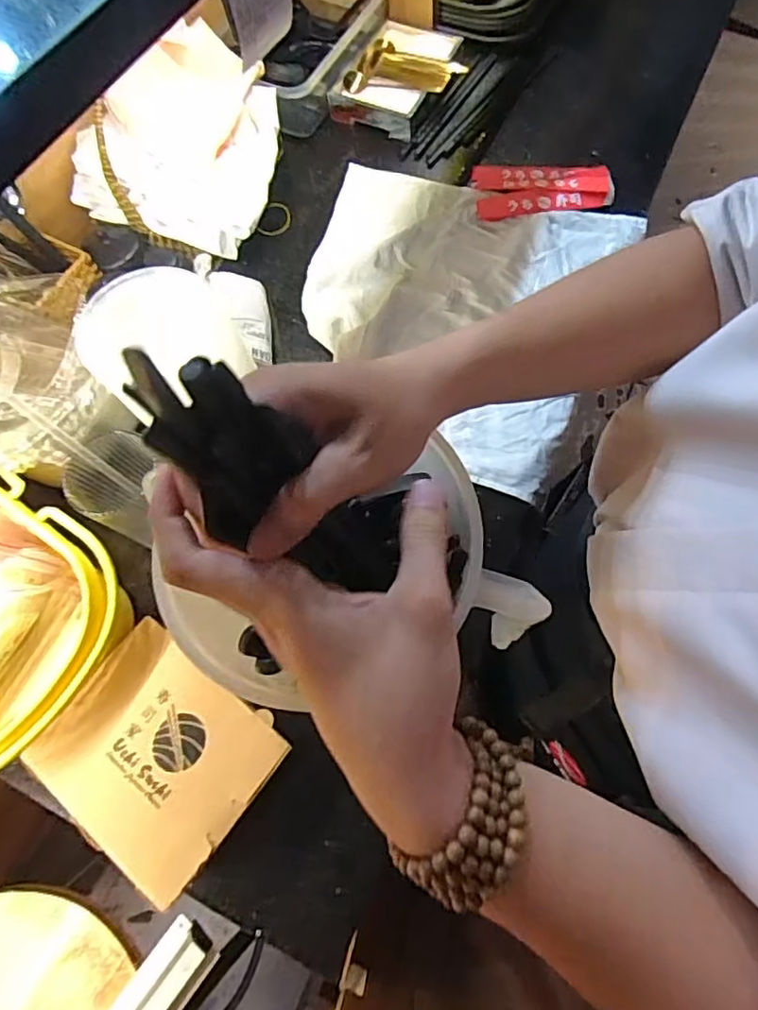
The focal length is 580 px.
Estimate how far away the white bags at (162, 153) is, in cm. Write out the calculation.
Edges: (197, 18), (195, 252)
True span ≈ 25.6 cm
Span in the image = sqrt((197 - 195)^2 + (252 - 18)^2) = 234 px
Distance from the camera = focal length * true span / span in the image = 580 * 25.6 / 234 = 63.5 cm
